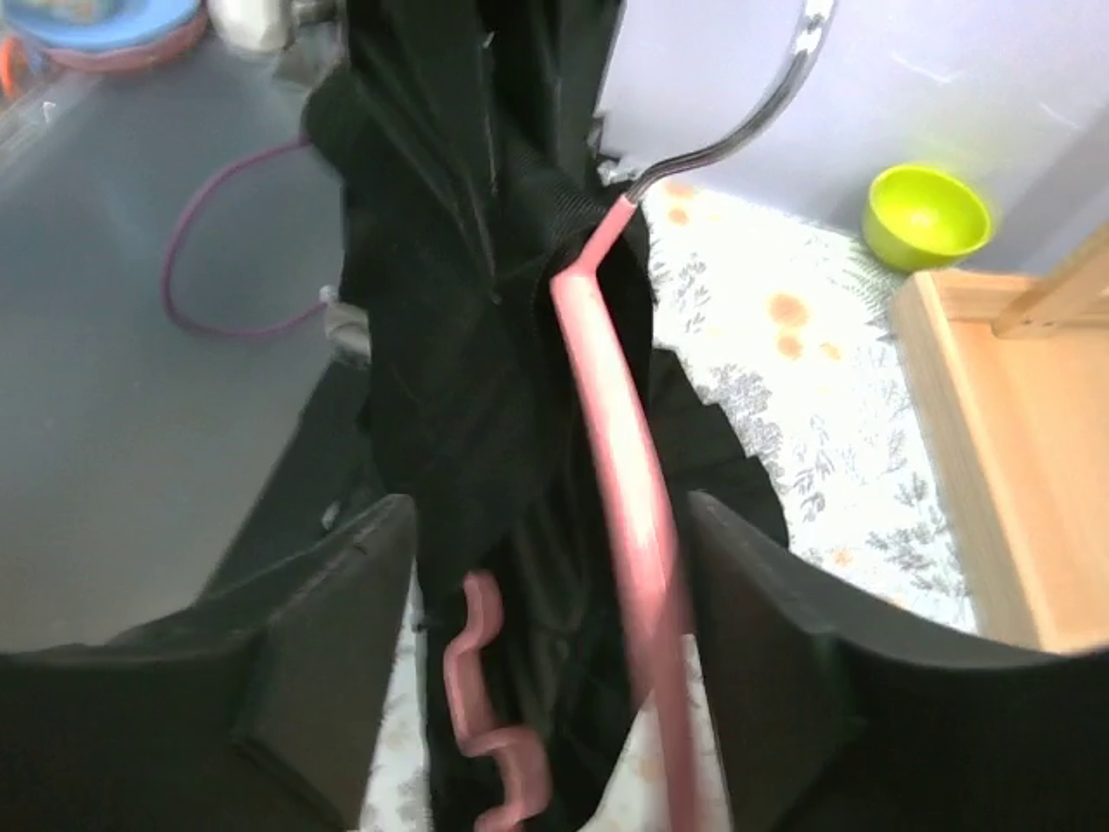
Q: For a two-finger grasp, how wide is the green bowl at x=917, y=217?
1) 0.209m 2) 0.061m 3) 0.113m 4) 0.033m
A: 3)
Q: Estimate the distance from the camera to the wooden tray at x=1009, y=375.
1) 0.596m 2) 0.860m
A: 1)
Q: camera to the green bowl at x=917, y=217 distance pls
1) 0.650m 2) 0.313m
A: 1)
